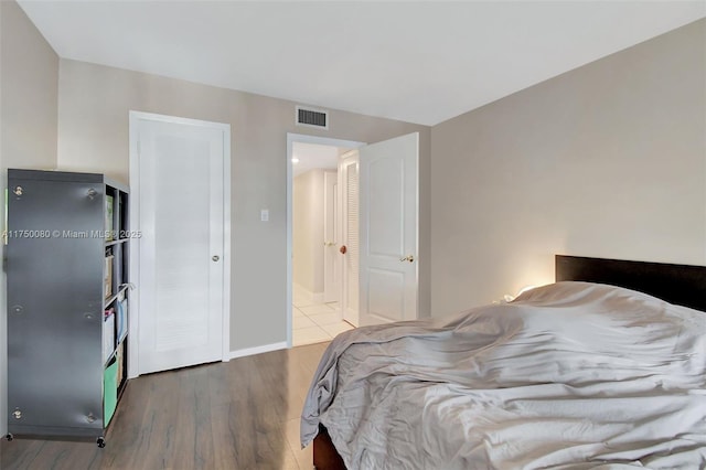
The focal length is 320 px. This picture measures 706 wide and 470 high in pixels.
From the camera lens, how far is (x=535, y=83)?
2637 millimetres

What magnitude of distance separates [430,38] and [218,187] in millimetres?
2020

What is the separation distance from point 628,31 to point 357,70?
5.71ft

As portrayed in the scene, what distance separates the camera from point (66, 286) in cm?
171

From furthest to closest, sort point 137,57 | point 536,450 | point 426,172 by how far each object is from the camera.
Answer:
point 426,172
point 137,57
point 536,450

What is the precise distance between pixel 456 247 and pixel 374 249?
34.3 inches

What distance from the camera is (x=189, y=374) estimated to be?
2.55 metres

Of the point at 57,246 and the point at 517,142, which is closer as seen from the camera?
the point at 57,246

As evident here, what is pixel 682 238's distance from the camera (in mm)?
1862

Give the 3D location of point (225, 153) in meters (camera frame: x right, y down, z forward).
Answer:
(-1.13, -0.72, 2.82)

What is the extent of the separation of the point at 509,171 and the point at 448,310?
156 cm

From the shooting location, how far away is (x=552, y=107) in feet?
8.31

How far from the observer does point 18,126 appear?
182 cm

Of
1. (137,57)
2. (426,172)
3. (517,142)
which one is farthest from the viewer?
(426,172)

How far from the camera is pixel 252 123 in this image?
9.62 feet

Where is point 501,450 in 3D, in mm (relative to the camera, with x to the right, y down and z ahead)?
(356, 517, 763)

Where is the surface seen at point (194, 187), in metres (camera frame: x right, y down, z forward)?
(-1.35, -0.41, 2.71)

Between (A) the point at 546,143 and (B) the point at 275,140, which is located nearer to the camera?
(A) the point at 546,143

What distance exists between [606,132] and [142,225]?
3499 millimetres

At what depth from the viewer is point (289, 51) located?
7.37 ft

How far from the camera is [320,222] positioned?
5449 millimetres

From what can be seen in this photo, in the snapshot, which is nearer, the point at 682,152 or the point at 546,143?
the point at 682,152

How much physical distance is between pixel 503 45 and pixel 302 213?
449 cm
